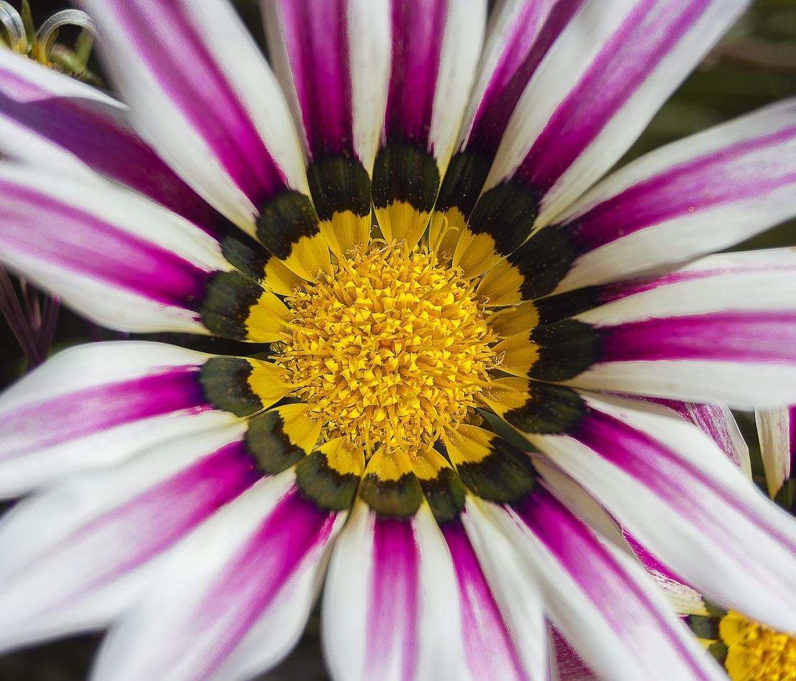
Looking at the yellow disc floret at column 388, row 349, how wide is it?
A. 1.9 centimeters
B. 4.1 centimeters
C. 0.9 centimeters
A.

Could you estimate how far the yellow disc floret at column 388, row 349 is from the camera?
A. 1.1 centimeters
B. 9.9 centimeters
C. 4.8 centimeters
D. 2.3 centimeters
B.

